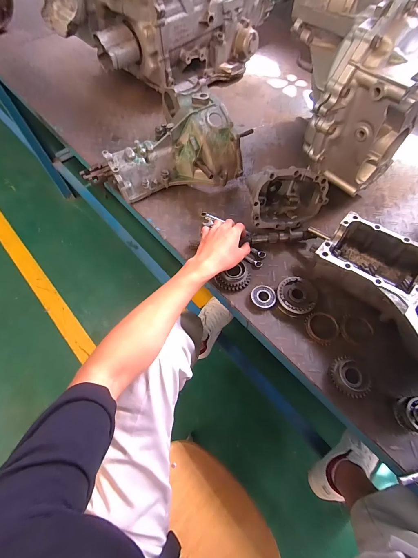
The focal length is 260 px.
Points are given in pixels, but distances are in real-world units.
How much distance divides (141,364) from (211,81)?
899 millimetres

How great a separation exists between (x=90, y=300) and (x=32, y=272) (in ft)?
1.053

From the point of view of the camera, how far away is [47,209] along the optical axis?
55.54 inches

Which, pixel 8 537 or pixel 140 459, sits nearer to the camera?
pixel 8 537

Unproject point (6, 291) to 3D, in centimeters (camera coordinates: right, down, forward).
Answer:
(-96.8, 6.0, 125.0)

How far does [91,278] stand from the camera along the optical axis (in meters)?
1.252

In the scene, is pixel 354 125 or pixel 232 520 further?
pixel 232 520

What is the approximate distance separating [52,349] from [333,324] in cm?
116.6

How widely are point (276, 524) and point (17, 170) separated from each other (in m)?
2.082

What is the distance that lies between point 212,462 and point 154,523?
0.202 metres

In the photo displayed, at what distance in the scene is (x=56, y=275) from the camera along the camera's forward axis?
1279 millimetres

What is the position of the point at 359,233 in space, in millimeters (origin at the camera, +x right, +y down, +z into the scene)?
(297, -89, 517)

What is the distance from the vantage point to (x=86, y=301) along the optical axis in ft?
4.132

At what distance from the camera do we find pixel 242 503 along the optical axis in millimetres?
604

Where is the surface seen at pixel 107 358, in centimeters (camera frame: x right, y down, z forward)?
(-14.2, 11.2, 36.8)

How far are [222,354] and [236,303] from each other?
23.43 inches

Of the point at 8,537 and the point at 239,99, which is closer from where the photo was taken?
the point at 8,537

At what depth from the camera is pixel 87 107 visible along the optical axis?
2.602 ft

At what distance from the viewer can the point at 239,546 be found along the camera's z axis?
1.779 feet

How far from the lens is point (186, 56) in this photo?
0.751 meters

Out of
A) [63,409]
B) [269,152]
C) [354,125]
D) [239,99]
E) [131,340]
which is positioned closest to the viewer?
[63,409]

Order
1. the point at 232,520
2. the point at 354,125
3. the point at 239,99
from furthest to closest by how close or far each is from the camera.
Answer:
1. the point at 239,99
2. the point at 232,520
3. the point at 354,125

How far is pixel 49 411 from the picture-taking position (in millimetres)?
301
